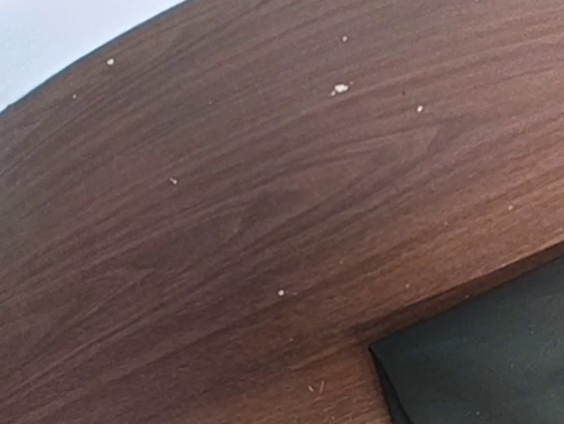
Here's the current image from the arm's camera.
The distance between the lens and the surface at [486, 290] is 21.4 cm.
The distance between the lens and the surface at [77, 223] is 31.4 cm.
The distance between the lens and the surface at [122, 334] is 27.0 cm.
The distance between the lens and the surface at [523, 58] is 27.6 cm.
